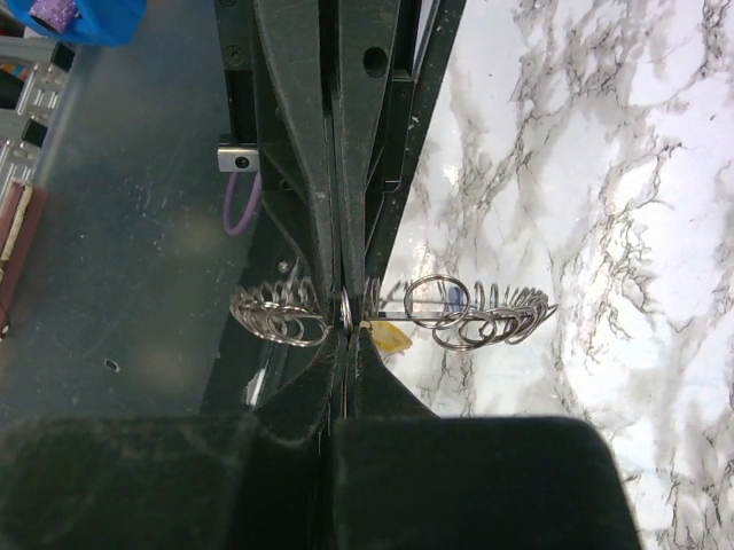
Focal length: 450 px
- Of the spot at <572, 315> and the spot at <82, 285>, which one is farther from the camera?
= spot at <82, 285>
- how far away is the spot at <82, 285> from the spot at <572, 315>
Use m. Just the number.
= 0.561
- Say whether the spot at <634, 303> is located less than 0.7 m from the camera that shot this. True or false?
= True.
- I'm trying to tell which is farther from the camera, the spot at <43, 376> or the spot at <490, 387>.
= spot at <43, 376>
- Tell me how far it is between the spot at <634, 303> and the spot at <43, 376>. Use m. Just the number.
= 0.657
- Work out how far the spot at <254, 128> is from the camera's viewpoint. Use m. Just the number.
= 0.190
